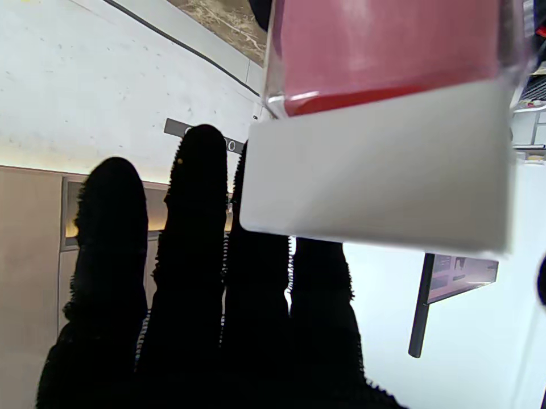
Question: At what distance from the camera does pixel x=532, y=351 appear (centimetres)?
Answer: 191.5 centimetres

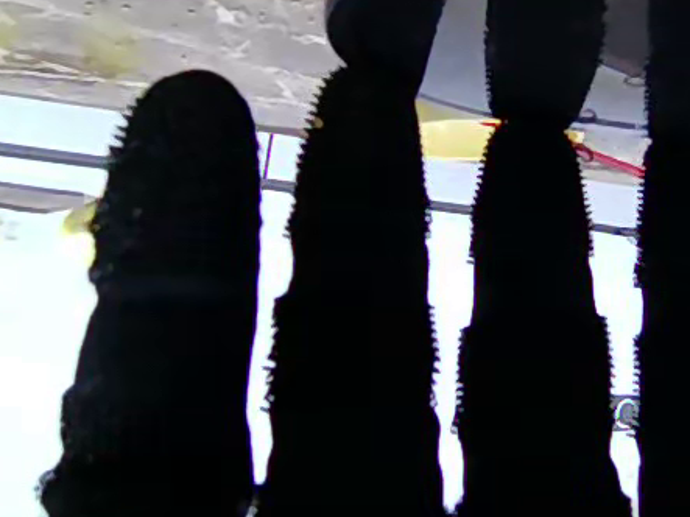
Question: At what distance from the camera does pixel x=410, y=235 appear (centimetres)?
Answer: 10.5 centimetres

